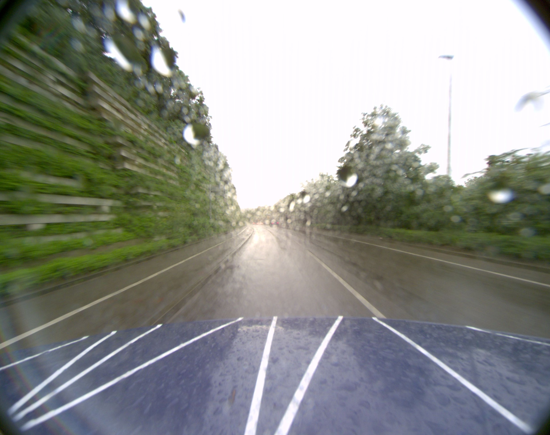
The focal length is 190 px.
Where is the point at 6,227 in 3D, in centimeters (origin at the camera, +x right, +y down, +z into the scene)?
(-659, 19, 471)

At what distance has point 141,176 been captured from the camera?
918 centimetres

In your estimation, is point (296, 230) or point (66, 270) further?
point (296, 230)

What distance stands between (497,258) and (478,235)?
1720mm

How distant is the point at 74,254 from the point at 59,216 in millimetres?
1505

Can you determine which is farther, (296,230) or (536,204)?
(296,230)

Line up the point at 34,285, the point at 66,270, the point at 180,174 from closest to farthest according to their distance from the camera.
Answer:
1. the point at 34,285
2. the point at 66,270
3. the point at 180,174

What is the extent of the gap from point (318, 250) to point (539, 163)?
846cm

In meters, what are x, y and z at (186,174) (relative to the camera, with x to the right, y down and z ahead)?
(-7.81, -3.89, 16.84)

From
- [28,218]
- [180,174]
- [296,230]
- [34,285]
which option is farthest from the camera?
[296,230]

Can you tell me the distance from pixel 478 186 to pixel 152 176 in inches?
667

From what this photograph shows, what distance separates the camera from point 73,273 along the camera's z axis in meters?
4.50

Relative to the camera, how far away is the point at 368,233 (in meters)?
12.8

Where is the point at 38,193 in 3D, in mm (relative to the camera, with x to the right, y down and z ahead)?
(-6871, -759, 5584)

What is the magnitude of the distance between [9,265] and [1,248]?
534mm

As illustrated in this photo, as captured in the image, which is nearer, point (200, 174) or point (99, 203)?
point (99, 203)

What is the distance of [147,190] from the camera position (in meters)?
9.63

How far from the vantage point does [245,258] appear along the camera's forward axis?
832cm

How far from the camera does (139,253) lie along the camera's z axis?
22.6 ft

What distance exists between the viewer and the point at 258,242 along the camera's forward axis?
13814mm

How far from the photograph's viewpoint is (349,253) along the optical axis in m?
8.44

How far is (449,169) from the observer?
848 centimetres

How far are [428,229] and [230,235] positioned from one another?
15.6 m
